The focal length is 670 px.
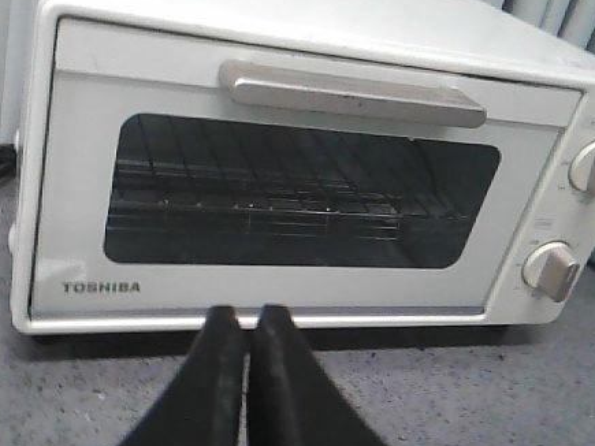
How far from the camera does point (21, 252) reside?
1.067 feet

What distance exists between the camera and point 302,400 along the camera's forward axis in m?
0.084

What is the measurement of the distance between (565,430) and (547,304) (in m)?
0.078

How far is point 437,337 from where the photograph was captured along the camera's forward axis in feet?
1.607

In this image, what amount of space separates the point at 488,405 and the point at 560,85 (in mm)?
202

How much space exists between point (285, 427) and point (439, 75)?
29.4 centimetres

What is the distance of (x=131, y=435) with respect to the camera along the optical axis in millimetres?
76

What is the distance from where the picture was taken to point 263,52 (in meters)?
0.313

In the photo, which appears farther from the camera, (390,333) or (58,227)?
(390,333)

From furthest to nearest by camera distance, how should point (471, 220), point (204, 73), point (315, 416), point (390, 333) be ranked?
1. point (390, 333)
2. point (471, 220)
3. point (204, 73)
4. point (315, 416)

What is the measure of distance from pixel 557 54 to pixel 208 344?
1.220 ft

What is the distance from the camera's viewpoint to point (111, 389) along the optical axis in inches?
14.76

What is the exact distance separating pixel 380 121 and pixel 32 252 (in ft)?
0.616

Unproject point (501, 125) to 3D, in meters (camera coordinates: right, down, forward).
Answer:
(0.111, -0.054, 0.375)

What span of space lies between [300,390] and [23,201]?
261 millimetres

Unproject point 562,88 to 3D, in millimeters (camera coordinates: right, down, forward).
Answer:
(143, -73, 372)

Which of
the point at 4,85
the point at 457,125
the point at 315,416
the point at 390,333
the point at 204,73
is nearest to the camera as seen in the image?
the point at 315,416

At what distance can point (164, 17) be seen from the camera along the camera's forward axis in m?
0.291

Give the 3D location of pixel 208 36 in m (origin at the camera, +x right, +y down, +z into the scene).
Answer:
(-0.040, -0.085, 0.300)

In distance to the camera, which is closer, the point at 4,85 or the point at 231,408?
the point at 231,408

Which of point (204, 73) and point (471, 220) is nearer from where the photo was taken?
point (204, 73)

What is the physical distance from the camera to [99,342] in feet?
1.318

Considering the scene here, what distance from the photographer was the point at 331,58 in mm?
326
